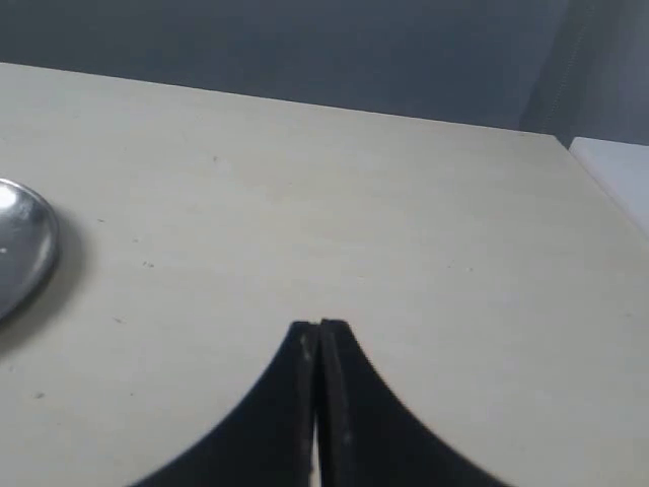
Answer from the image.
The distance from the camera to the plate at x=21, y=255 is 0.361 meters.
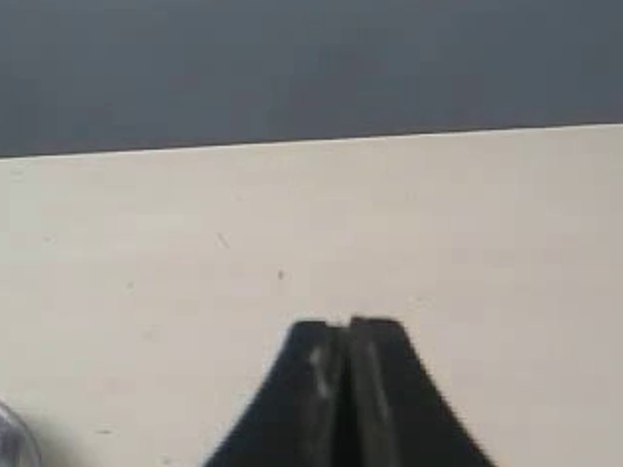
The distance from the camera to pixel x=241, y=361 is 0.520 meters.
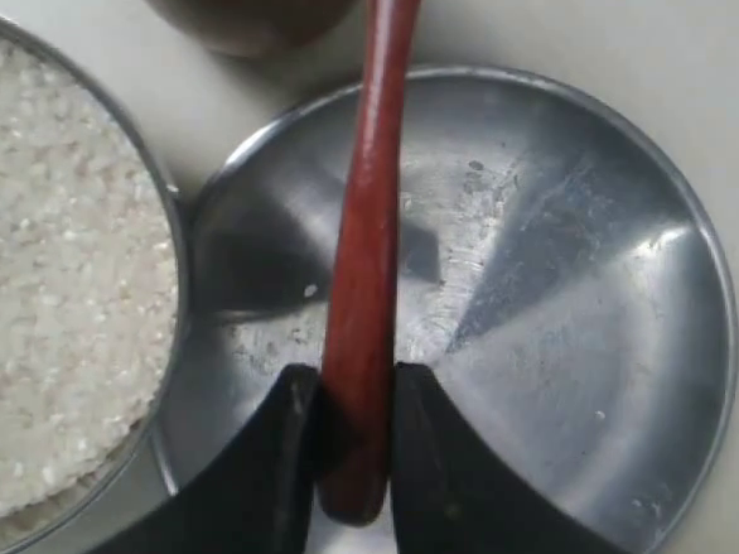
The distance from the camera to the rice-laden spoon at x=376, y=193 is 0.107 meters.
